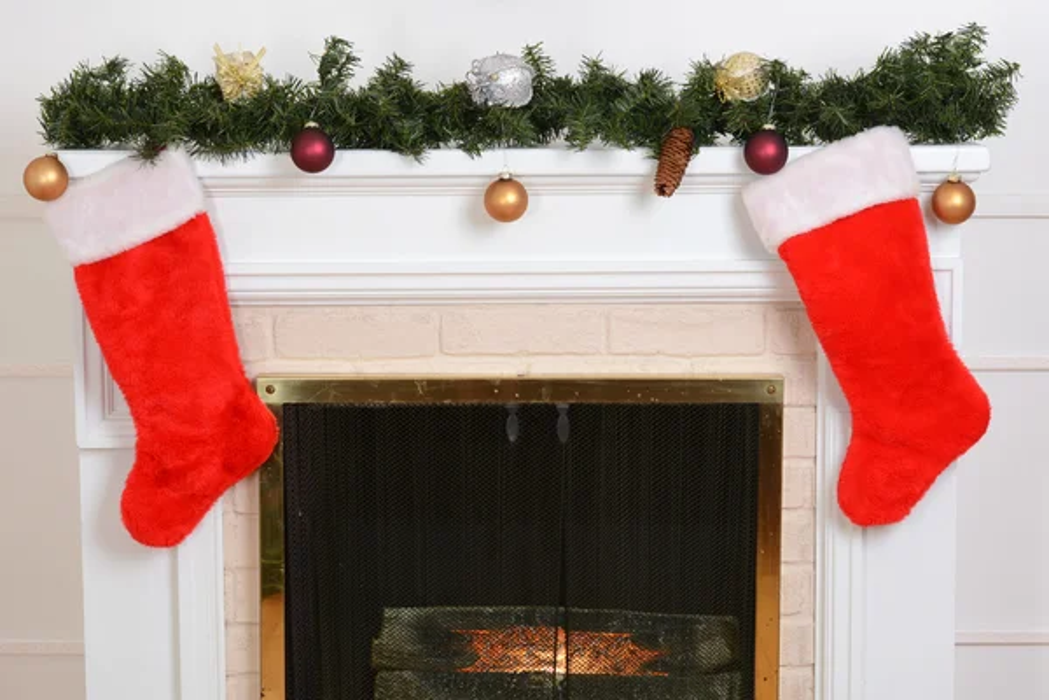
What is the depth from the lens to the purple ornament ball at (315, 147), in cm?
259.7
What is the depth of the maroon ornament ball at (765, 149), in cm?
260.8
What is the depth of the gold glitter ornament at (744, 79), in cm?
263.0
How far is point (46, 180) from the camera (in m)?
2.612
